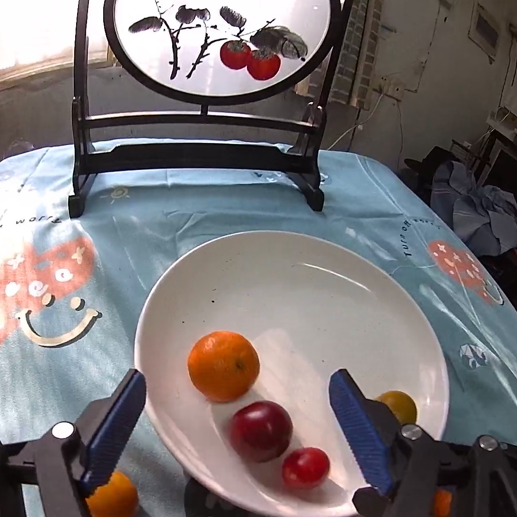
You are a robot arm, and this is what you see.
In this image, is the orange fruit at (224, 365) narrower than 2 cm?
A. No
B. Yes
A

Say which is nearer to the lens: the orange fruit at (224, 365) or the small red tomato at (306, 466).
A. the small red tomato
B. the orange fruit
A

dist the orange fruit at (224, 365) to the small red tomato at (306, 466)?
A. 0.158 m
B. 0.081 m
B

